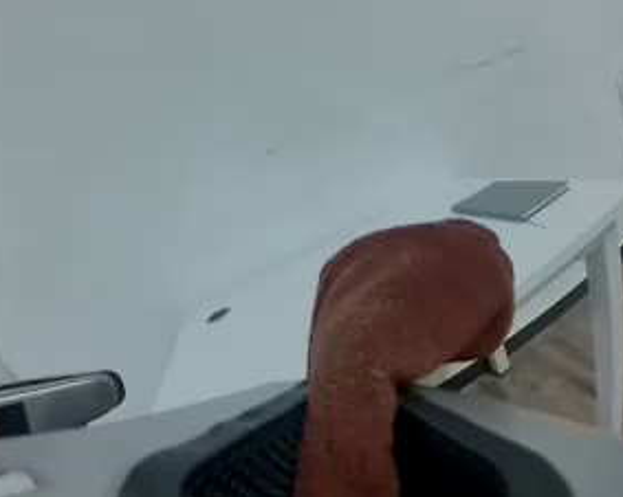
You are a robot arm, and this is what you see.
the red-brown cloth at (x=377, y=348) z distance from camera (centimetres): 9.9
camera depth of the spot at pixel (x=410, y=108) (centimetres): 95.2
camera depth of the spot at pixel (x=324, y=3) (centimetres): 85.3
